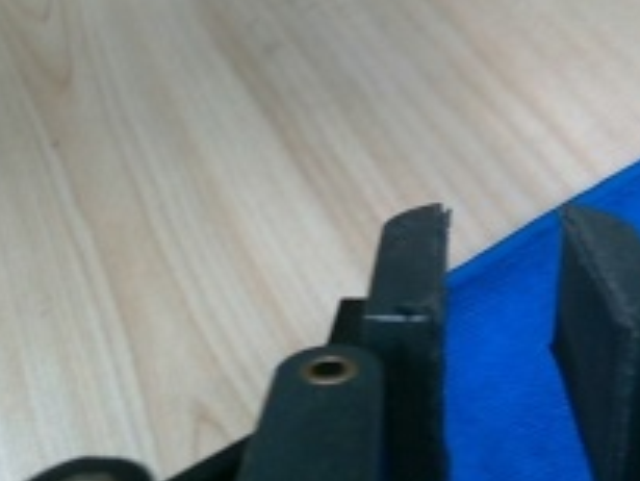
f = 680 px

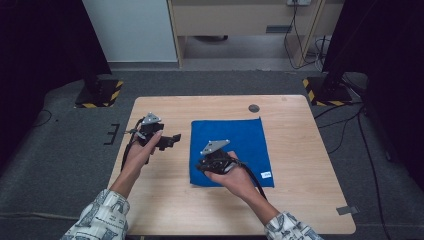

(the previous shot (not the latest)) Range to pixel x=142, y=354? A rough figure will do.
It's roughly 20 cm from the lens.
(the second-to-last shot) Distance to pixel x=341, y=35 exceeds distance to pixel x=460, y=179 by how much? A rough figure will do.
4 cm, approximately.
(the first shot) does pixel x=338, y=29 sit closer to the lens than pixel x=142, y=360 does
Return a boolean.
False
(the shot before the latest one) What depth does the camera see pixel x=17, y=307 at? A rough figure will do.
22 cm, roughly.
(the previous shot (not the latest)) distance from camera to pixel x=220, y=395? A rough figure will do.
It's about 19 cm away.
